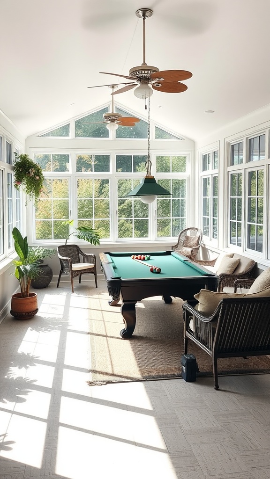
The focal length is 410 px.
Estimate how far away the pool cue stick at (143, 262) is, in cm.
563.7
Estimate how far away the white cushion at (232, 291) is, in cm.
554.3
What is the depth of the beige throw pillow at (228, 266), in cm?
607.4
